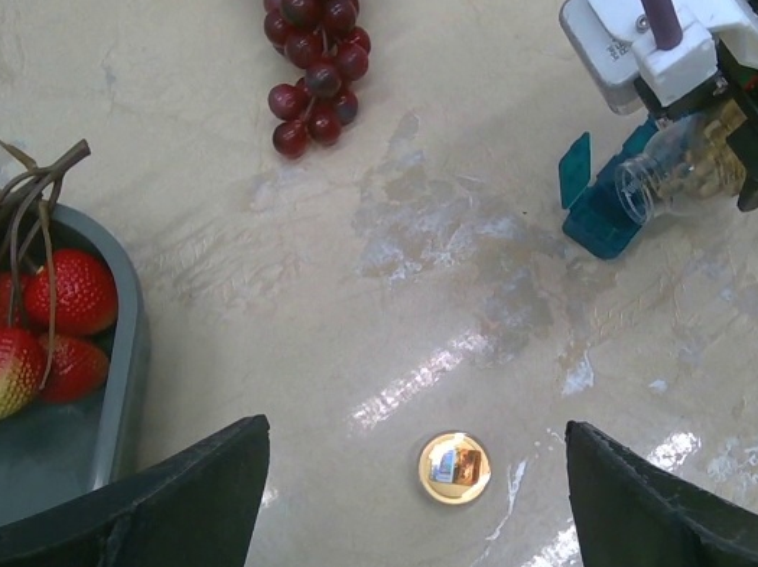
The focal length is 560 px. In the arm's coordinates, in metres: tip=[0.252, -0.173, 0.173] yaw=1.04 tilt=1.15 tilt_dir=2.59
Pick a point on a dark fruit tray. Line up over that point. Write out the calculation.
Dark fruit tray: at (51, 453)
Spot straight below the gripper: (413, 474)
Error right in the image ≈ -0.186 m
Error up in the image ≈ 0.009 m
Image right, in the arm's axes = (cos(yaw), sin(yaw)) = (cos(1.04), sin(1.04)) = (0.506, 0.862)
Image up, in the arm's axes = (-sin(yaw), cos(yaw)) = (-0.862, 0.506)
Move = error right × image right + error up × image up = -0.186 × (0.506, 0.862) + 0.009 × (-0.862, 0.506) = (-0.102, -0.156) m
Target = tip + move = (0.252, -0.173) + (-0.102, -0.156) = (0.150, -0.329) m
Distance to move = √((-0.102)² + (-0.156)²) = 0.186 m
Lined up before the move (within 0.02 m)? 0.186 ≥ 0.02, so no
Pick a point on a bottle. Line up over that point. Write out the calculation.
Bottle: at (686, 169)
Spot straight below the gripper: (413, 474)
Error right in the image ≈ 0.142 m
Error up in the image ≈ 0.154 m
Image right, in the arm's axes = (cos(yaw), sin(yaw)) = (cos(1.04), sin(1.04)) = (0.506, 0.862)
Image up, in the arm's axes = (-sin(yaw), cos(yaw)) = (-0.862, 0.506)
Move = error right × image right + error up × image up = 0.142 × (0.506, 0.862) + 0.154 × (-0.862, 0.506) = (-0.061, 0.200) m
Target = tip + move = (0.252, -0.173) + (-0.061, 0.200) = (0.191, 0.027) m
Distance to move = √((-0.061)² + 0.200²) = 0.209 m
Lined up before the move (within 0.02 m)? 0.209 ≥ 0.02, so no
